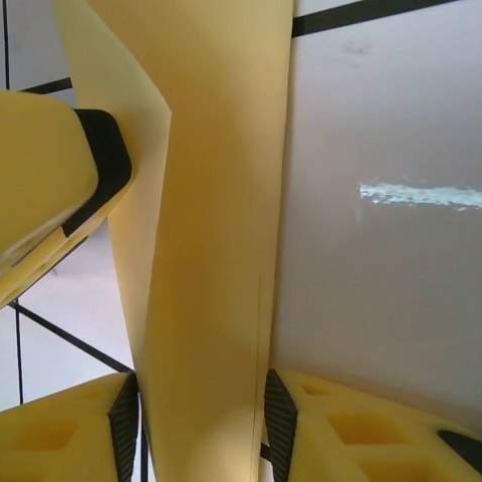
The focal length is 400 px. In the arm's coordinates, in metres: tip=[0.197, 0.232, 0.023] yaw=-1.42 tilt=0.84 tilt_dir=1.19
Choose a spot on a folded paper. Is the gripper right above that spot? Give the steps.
Folded paper: at (203, 250)
Spot straight below the gripper: (207, 389)
Gap right in the picture: about 0.002 m
Gap up in the picture: about 0.033 m
Picture right, in the arm's axes = (cos(yaw), sin(yaw)) = (cos(-1.42), sin(-1.42)) = (0.150, -0.989)
Picture up, in the arm's axes = (-sin(yaw), cos(yaw)) = (0.989, 0.150)
Move = gap right * picture right + gap up * picture up = 0.002 * (0.150, -0.989) + 0.033 * (0.989, 0.150) = (0.033, 0.003) m
Goal = tip + move = (0.197, 0.232) + (0.033, 0.003) = (0.230, 0.235) m
Length of the move = sqrt(0.033^2 + 0.003^2) = 0.033 m
Lined up (within 0.02 m)? 0.033 >= 0.02, so no
